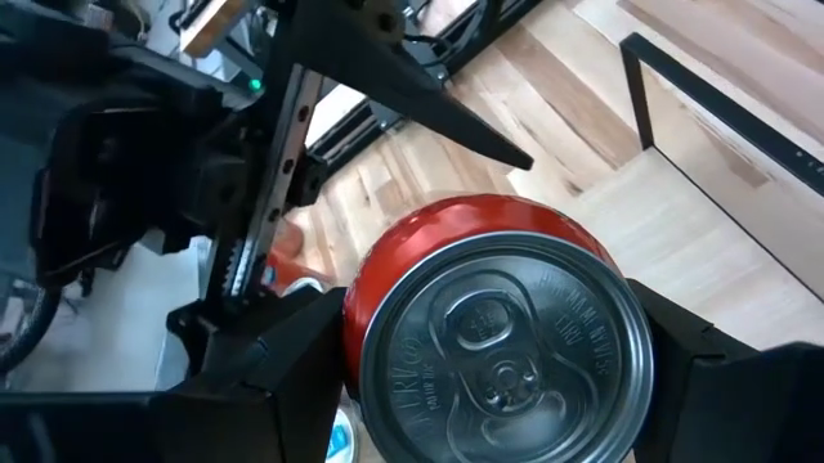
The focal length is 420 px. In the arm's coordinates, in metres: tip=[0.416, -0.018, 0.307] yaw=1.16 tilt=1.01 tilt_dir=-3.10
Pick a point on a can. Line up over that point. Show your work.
Can: at (498, 341)
Going straight down, the gripper lands at: (453, 307)
Offset right in the picture ≈ 0.020 m
Offset up in the picture ≈ -0.016 m
Picture right, in the arm's axes = (cos(yaw), sin(yaw)) = (cos(1.16), sin(1.16)) = (0.399, 0.917)
Picture up, in the arm's axes = (-sin(yaw), cos(yaw)) = (-0.917, 0.399)
Move = offset right * picture right + offset up * picture up = 0.020 * (0.399, 0.917) + (-0.016) * (-0.917, 0.399) = (0.023, 0.012) m
New position = tip + move = (0.416, -0.018) + (0.023, 0.012) = (0.439, -0.006) m
Length of the move = sqrt(0.023^2 + 0.012^2) = 0.026 m
Already lined up (within 0.02 m)? 0.026 >= 0.02, so no
